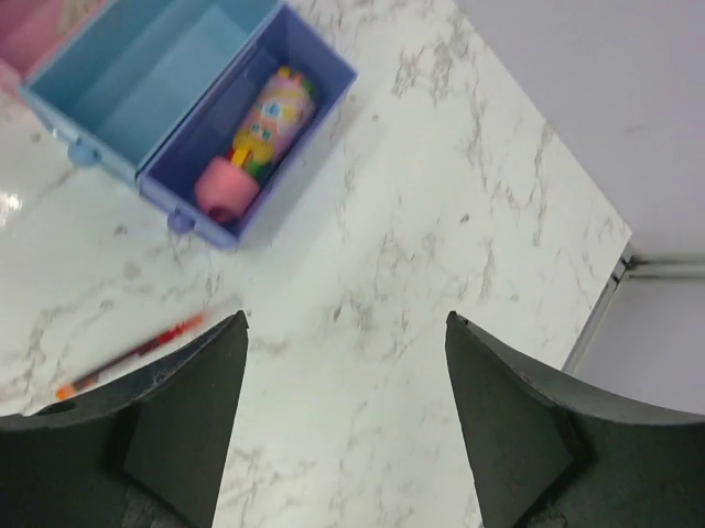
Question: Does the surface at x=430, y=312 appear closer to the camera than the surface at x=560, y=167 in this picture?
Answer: yes

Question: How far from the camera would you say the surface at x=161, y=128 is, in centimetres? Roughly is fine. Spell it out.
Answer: thirty-four centimetres

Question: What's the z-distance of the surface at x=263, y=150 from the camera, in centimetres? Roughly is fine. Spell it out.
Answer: thirty-three centimetres

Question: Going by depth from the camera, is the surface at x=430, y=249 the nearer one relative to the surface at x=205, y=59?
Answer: no

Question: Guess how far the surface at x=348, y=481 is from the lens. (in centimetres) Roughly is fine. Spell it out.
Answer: forty centimetres

